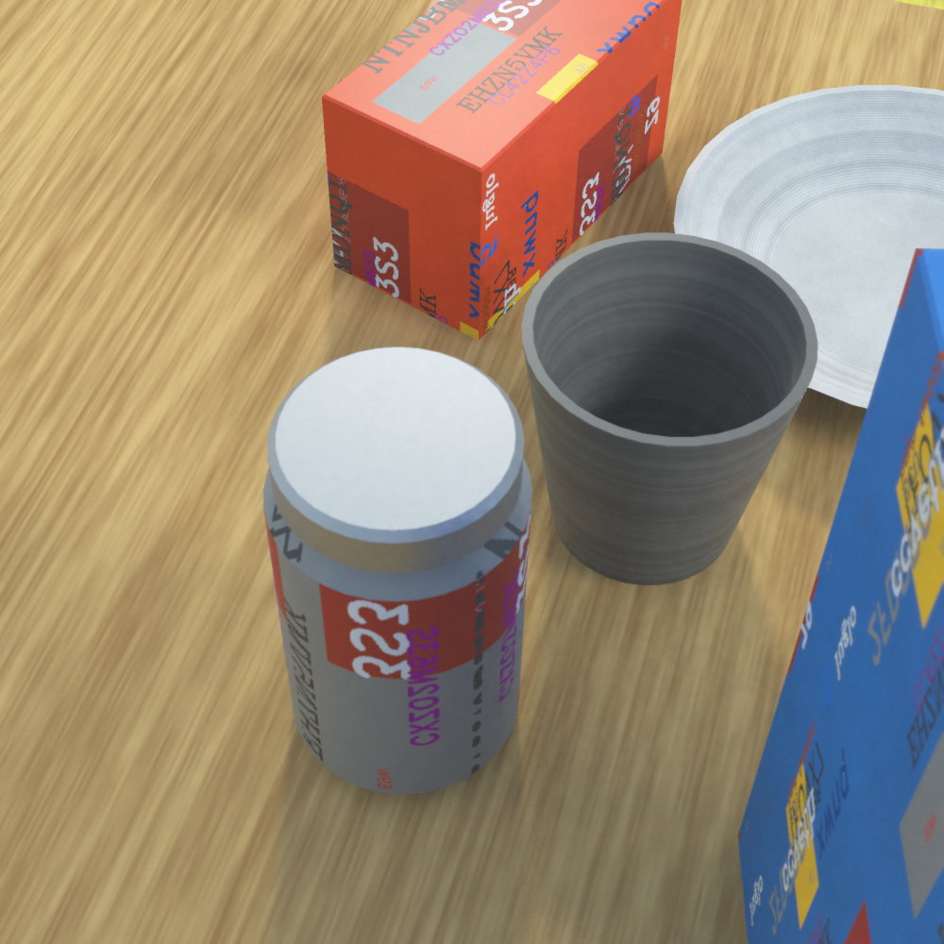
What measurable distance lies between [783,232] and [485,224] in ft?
0.41

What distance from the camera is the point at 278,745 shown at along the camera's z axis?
438 millimetres

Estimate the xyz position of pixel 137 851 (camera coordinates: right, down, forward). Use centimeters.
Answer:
(-8.7, 9.8, 41.8)

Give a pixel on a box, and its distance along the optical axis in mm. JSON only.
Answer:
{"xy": [492, 144], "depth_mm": 485}

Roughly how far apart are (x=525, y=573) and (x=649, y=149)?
0.25 m

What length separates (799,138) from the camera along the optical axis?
577 millimetres

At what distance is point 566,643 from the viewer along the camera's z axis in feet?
1.51

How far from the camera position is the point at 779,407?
414 mm

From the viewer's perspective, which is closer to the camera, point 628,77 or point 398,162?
point 398,162

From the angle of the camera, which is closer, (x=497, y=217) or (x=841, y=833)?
(x=841, y=833)

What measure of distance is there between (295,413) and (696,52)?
338 mm

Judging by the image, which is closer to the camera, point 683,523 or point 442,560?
point 442,560

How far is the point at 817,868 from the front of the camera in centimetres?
32.4

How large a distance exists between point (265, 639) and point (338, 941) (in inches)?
3.67

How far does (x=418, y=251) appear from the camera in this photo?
52.1cm

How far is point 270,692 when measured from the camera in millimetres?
449

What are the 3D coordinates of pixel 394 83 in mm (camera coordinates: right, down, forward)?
(-24, -121, 503)

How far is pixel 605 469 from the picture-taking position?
424 millimetres

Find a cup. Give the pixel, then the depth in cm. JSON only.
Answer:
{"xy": [666, 375], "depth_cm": 48.5}
